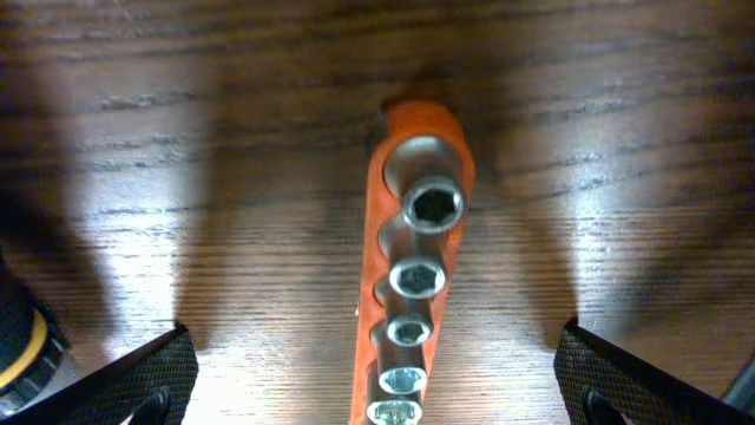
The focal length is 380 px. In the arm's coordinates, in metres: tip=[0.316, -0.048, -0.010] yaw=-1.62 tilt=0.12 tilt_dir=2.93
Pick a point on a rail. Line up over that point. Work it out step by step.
Rail: at (371, 298)
Going straight down, the gripper lands at: (374, 349)
Gap right in the picture ≈ 0.000 m
Gap up in the picture ≈ 0.026 m
Picture right, in the arm's axes = (cos(yaw), sin(yaw)) = (cos(-1.62), sin(-1.62)) = (-0.049, -0.999)
Picture up, in the arm's axes = (-sin(yaw), cos(yaw)) = (0.999, -0.049)
Move = gap right * picture right + gap up * picture up = 0.000 * (-0.049, -0.999) + 0.026 * (0.999, -0.049) = (0.026, -0.001) m
Target = tip + move = (0.316, -0.048) + (0.026, -0.001) = (0.342, -0.049) m
Length of the move = sqrt(0.026^2 + (-0.001)^2) = 0.026 m
Lined up before moving (within 0.02 m)? 0.026 >= 0.02, so no
